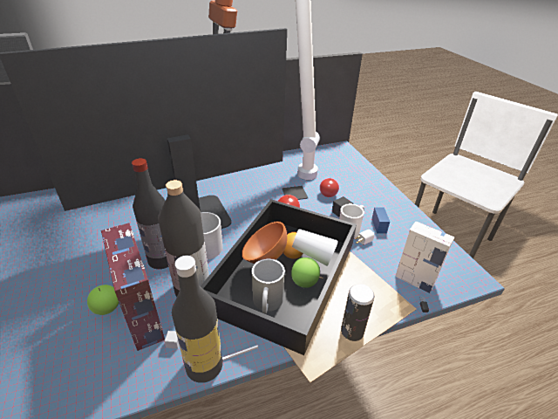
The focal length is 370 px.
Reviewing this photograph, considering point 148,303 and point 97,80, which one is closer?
point 148,303

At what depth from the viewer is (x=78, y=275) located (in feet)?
3.12

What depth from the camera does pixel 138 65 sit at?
2.714 ft

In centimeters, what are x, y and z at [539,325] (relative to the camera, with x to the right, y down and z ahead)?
(131.6, 58.4, 188.1)

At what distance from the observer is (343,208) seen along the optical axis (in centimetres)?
108.1

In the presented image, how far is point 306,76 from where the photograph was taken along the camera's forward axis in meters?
1.12

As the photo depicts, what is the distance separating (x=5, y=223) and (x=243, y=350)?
0.84 metres

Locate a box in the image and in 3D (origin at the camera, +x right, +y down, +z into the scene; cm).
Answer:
(423, 256), at (34.4, 11.1, 88.6)

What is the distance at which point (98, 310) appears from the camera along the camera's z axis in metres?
0.82

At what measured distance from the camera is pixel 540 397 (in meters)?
1.59

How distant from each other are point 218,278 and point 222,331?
123mm

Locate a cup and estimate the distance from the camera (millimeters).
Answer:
(315, 246), 906 millimeters

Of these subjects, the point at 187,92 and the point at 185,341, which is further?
the point at 187,92

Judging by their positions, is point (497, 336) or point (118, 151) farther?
point (497, 336)

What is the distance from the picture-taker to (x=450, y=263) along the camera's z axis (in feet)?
3.33

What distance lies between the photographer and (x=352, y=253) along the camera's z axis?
40.77 inches

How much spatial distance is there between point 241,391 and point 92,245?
93.8cm

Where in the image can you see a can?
(357, 312)

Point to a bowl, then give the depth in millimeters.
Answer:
(266, 243), 967 millimeters

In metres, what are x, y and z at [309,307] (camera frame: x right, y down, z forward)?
(0.071, 0.232, 0.881)

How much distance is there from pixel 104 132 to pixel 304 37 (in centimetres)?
59.9
